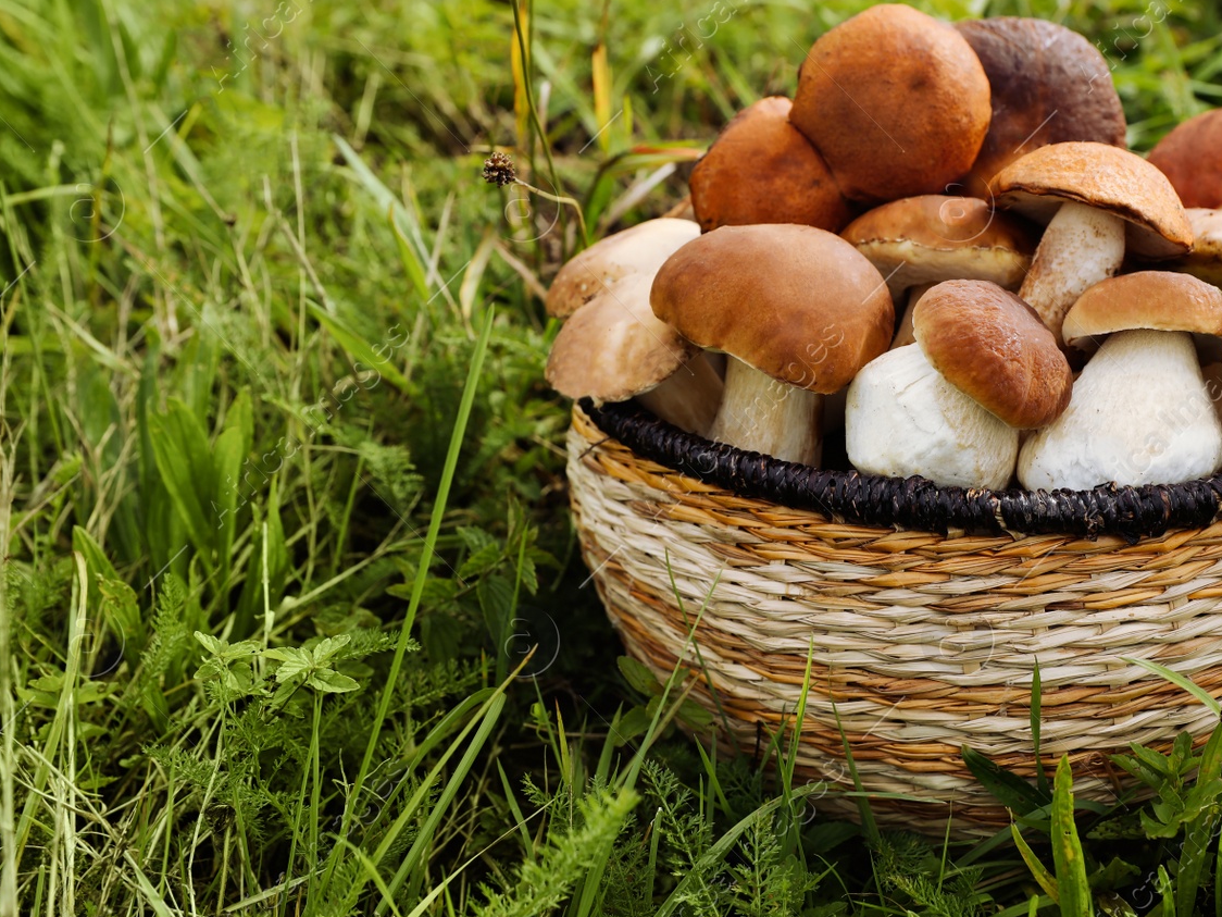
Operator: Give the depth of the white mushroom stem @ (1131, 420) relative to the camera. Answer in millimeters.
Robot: 472
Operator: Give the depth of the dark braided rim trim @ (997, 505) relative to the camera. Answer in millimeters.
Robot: 440
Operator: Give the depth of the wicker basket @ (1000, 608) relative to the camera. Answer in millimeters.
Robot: 451
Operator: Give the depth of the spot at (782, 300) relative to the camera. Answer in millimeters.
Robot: 466
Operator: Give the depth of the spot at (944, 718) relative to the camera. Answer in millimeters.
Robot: 473
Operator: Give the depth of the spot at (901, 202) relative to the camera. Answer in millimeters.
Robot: 517
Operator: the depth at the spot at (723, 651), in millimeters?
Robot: 501
